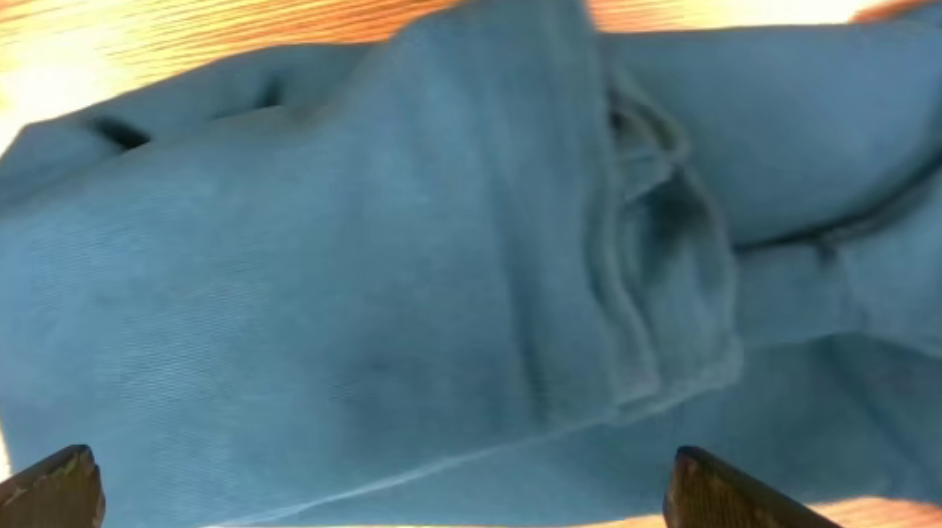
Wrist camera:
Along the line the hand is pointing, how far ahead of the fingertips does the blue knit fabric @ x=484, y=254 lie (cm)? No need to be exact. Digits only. 9
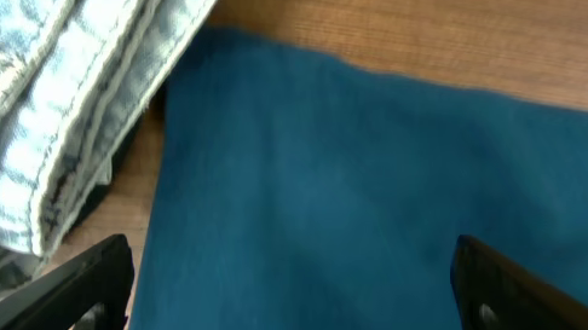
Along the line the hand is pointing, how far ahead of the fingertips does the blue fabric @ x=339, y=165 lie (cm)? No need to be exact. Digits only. 10
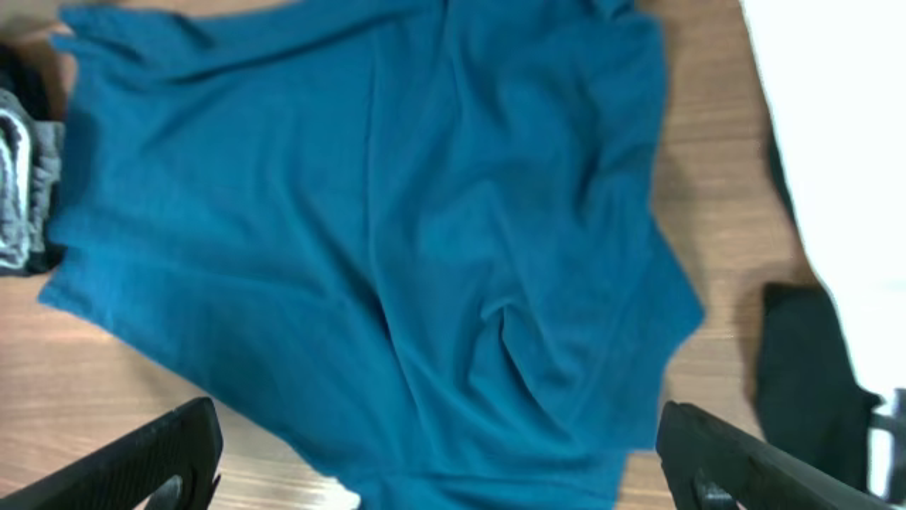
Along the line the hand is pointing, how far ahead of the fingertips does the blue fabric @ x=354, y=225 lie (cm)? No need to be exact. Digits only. 32
